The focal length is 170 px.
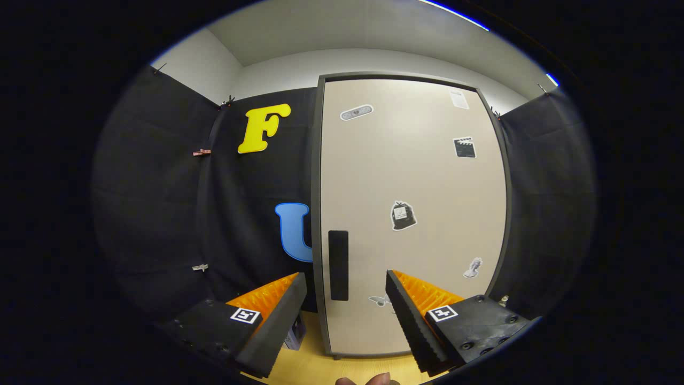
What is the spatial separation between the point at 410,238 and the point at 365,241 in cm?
7.4

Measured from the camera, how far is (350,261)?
0.280 metres

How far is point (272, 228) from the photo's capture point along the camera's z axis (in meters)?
0.706

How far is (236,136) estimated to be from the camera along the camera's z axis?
0.736m

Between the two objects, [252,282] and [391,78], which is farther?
[252,282]

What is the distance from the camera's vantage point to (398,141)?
269 millimetres

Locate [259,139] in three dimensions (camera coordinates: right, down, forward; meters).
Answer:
(-0.423, -0.335, 0.739)

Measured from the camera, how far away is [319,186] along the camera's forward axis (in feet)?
0.955

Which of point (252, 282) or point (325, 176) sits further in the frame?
point (252, 282)

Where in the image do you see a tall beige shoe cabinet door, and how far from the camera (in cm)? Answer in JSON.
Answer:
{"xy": [411, 203], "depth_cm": 26.5}

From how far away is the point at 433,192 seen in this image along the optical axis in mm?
259

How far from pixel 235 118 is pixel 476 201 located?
1.122 metres

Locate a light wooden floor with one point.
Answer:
[342, 369]

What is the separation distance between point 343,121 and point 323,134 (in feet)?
0.154

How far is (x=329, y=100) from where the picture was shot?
0.953 ft

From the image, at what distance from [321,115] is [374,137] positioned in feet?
0.375

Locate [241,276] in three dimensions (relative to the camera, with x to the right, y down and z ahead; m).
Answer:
(-0.504, 0.427, 0.656)

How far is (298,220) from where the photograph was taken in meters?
0.700
